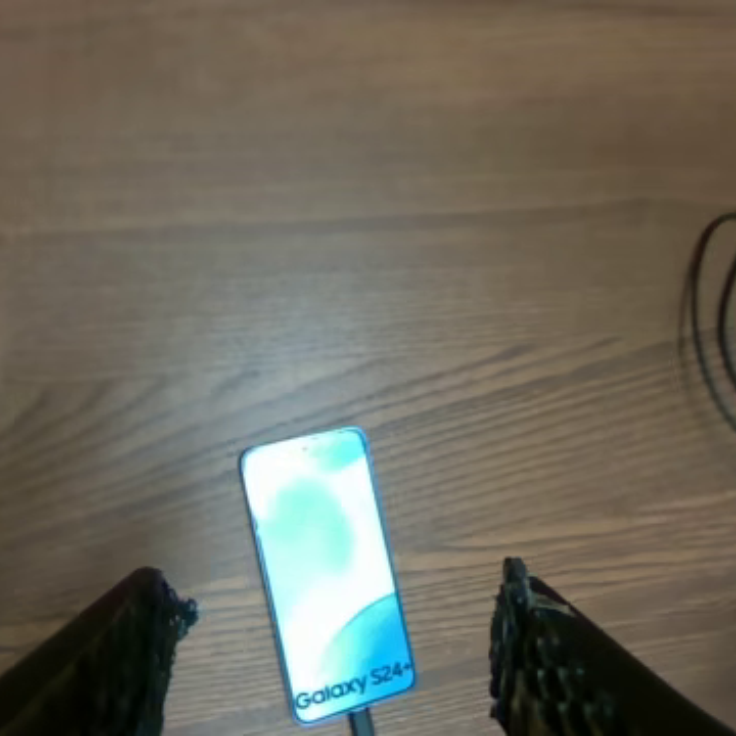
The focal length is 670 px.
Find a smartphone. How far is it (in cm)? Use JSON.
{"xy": [307, 473], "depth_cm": 39.0}
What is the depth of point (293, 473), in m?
0.388
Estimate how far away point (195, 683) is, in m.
0.367
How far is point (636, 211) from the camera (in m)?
0.486
